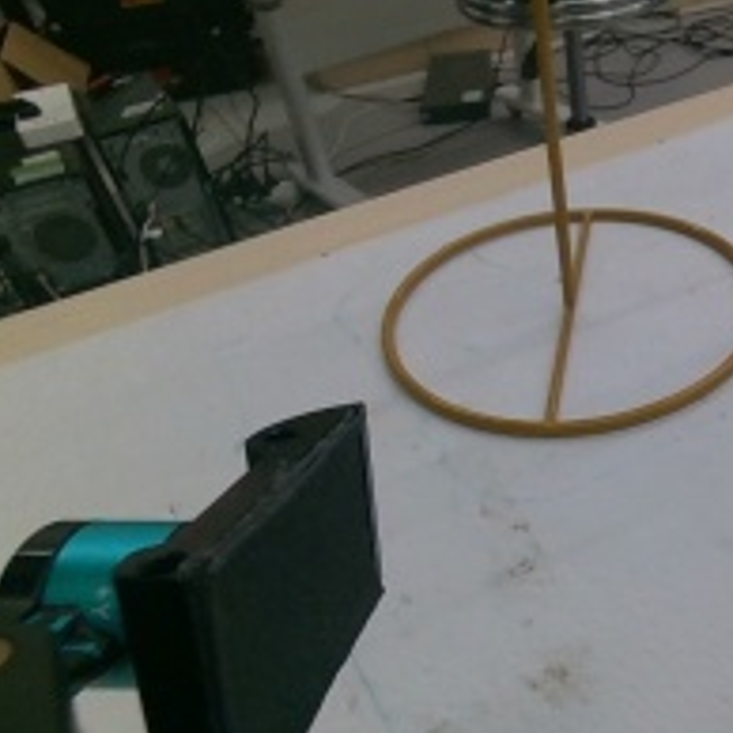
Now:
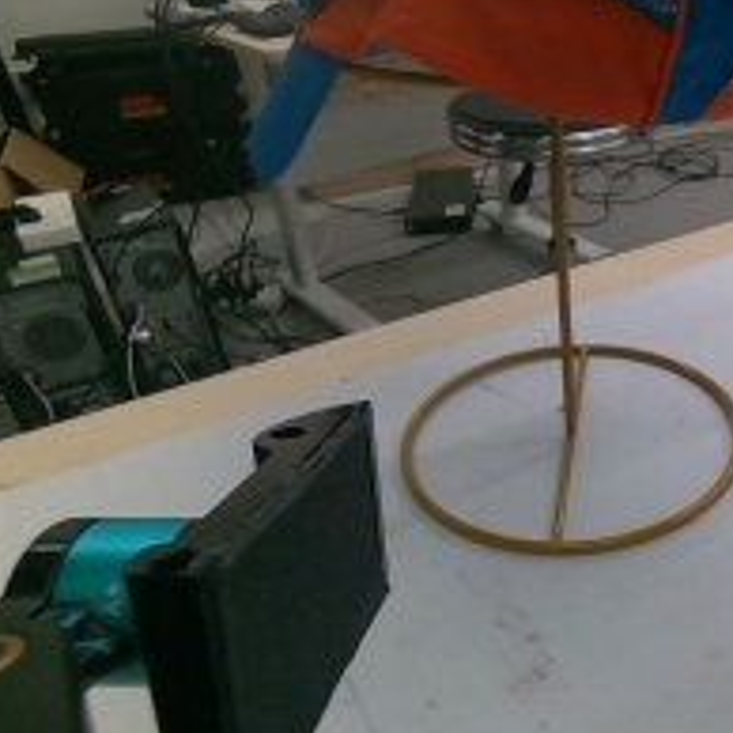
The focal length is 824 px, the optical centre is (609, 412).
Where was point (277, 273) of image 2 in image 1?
[291, 168]
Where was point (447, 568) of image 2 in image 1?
[429, 453]
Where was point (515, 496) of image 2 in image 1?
[506, 373]
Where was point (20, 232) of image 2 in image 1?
[20, 128]
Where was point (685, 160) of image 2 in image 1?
[714, 35]
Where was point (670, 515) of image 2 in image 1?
[679, 391]
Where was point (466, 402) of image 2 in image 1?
[456, 275]
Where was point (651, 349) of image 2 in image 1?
[662, 212]
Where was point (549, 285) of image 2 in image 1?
[552, 148]
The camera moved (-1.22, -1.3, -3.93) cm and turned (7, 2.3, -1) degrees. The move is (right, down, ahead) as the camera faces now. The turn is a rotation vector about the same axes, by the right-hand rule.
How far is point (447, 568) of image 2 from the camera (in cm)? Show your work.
Same point in image 1: (429, 453)
Lens distortion: small
Without the rotation = (429, 453) rotated by (-7, -2.3, 1) degrees = (390, 552)
Shift in x = 390 − 447 = -57 px
Pixels from centre = 390 − 609 = -219 px
Depth = (focal length × move right − pixels from centre × move ahead) / shift = (824 × (-1.22) − (-219) × (-3.93)) / (-57) = (-1005.28 − 860.67) / (-57) = -1865.95 / (-57) = 32.7 cm
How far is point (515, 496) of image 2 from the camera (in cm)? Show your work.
Same point in image 1: (506, 373)
Lens distortion: small
Without the rotation = (506, 373) rotated by (-7, -2.3, 1) degrees = (472, 472)
Shift in x = 472 − 515 = -43 px
Pixels from centre = 472 − 609 = -137 px
Depth = (focal length × move right − pixels from centre × move ahead) / shift = (824 × (-1.22) − (-137) × (-3.93)) / (-43) = (-1005.28 − 538.41) / (-43) = -1543.69 / (-43) = 35.9 cm
